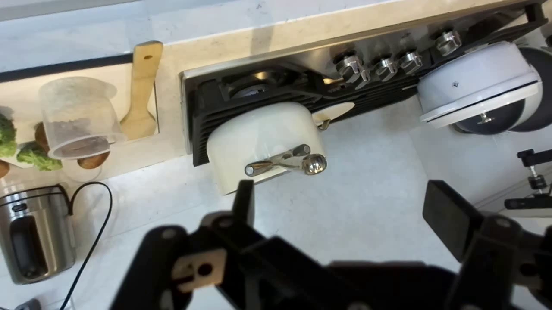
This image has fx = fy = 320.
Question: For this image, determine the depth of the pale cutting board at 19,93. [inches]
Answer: 11.9 inches

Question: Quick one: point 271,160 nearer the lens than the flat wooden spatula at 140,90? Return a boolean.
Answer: false

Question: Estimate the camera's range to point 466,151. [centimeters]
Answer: 124.4 centimeters

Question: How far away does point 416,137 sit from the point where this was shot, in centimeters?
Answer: 118.8 centimeters

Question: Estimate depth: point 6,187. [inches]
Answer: 24.6 inches

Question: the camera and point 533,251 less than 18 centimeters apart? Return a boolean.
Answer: true

